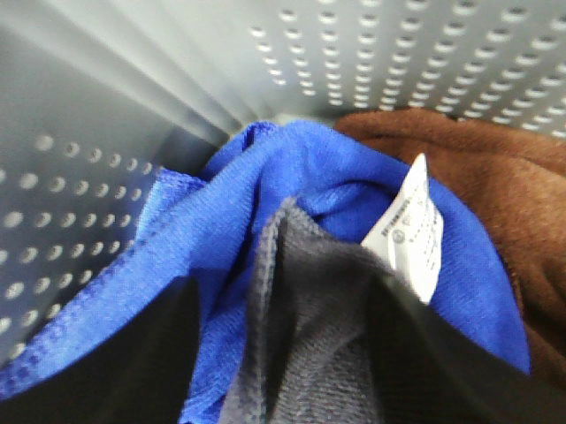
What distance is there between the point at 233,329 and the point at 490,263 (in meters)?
0.082

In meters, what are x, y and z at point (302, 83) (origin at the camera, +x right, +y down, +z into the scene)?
(0.008, -0.040, 0.158)

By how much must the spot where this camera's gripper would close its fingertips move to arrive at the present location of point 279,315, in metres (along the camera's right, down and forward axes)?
(-0.001, 0.003, 0.003)

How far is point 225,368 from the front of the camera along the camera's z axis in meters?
0.131

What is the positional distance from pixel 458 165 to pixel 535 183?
26 millimetres

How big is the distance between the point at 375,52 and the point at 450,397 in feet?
0.300

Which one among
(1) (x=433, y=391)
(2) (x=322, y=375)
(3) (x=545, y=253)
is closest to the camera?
(1) (x=433, y=391)

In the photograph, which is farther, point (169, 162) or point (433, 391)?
point (169, 162)

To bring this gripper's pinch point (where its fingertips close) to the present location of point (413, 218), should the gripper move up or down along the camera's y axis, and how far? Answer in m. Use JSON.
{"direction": "up", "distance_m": 0.025}

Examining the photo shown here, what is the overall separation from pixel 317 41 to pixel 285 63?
2.0cm

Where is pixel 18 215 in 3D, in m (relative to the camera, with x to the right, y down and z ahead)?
(-0.065, 0.006, 0.109)

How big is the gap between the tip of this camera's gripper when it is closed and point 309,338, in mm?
12

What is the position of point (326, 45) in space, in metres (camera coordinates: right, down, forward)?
(0.013, -0.043, 0.126)

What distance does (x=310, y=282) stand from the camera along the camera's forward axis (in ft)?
0.408

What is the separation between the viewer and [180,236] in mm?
136

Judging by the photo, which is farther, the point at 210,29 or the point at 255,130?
the point at 255,130

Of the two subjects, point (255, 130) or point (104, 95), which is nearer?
point (104, 95)

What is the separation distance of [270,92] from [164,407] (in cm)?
11.8

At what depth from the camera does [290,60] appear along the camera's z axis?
5.54 inches

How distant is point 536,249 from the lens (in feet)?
0.517

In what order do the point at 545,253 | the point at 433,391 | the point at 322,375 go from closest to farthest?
1. the point at 433,391
2. the point at 322,375
3. the point at 545,253

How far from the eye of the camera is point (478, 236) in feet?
0.454

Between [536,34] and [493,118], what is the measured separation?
0.060 metres

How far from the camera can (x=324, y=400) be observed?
11.9cm

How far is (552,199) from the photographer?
0.157 metres

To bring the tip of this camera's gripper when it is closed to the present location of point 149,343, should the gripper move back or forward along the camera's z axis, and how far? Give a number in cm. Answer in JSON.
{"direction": "back", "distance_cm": 3.8}

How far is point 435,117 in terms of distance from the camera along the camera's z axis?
16.2cm
